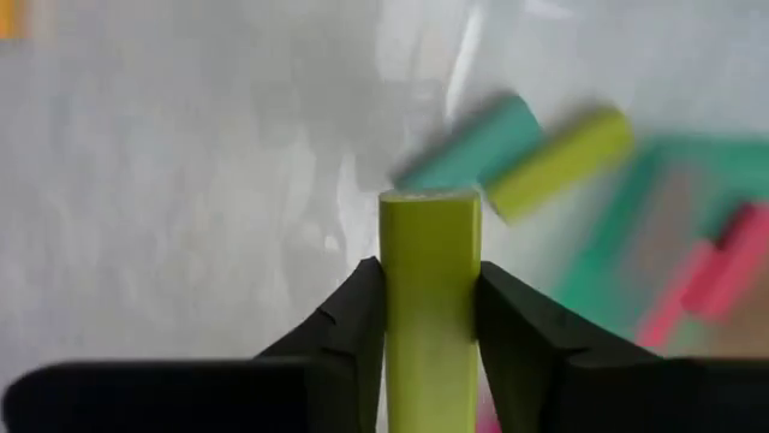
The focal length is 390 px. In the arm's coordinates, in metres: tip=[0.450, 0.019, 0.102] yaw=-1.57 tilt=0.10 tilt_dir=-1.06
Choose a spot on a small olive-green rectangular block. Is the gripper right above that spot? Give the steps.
Small olive-green rectangular block: pixel (429, 300)
Going straight down, the gripper lands at: (419, 283)
Gap right in the picture ≈ 0.000 m
Gap up in the picture ≈ 0.003 m
Picture right, in the arm's axes = (cos(yaw), sin(yaw)) = (cos(-1.57), sin(-1.57)) = (0.001, -1.000)
Picture up, in the arm's axes = (-sin(yaw), cos(yaw)) = (1.000, 0.001)
Move = gap right × picture right + gap up × picture up = 0.000 × (0.001, -1.000) + 0.003 × (1.000, 0.001) = (0.003, 0.000) m
Goal = tip + move = (0.450, 0.019) + (0.003, 0.000) = (0.453, 0.019) m
Length of the move = √(0.003² + 0.000²) = 0.003 m
Lined up (within 0.02 m)? 0.003 < 0.02, so yes
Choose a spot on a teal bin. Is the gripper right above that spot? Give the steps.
Teal bin: pixel (685, 217)
Going straight down, the gripper lands at: (419, 283)
Gap right in the picture ≈ 0.181 m
Gap up in the picture ≈ -0.019 m, after correcting for the viewing angle (in raw pixels, the point is above the landing spot)
Picture right, in the arm's axes = (cos(yaw), sin(yaw)) = (cos(-1.57), sin(-1.57)) = (0.001, -1.000)
Picture up, in the arm's axes = (-sin(yaw), cos(yaw)) = (1.000, 0.001)
Move = gap right × picture right + gap up × picture up = 0.181 × (0.001, -1.000) + (-0.019) × (1.000, 0.001) = (-0.019, -0.181) m
Goal = tip + move = (0.450, 0.019) + (-0.019, -0.181) = (0.431, -0.162) m
Length of the move = √((-0.019)² + (-0.181)²) = 0.182 m
Lined up (within 0.02 m)? 0.182 ≥ 0.02, so no
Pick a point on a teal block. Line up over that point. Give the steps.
Teal block: pixel (474, 142)
Going straight down, the gripper lands at: (419, 283)
Gap right in the picture ≈ 0.043 m
Gap up in the picture ≈ 0.027 m
Picture right, in the arm's axes = (cos(yaw), sin(yaw)) = (cos(-1.57), sin(-1.57)) = (0.001, -1.000)
Picture up, in the arm's axes = (-sin(yaw), cos(yaw)) = (1.000, 0.001)
Move = gap right × picture right + gap up × picture up = 0.043 × (0.001, -1.000) + 0.027 × (1.000, 0.001) = (0.027, -0.043) m
Goal = tip + move = (0.450, 0.019) + (0.027, -0.043) = (0.477, -0.024) m
Length of the move = √(0.027² + (-0.043)²) = 0.051 m
Lined up before moving (within 0.02 m)? 0.051 ≥ 0.02, so no
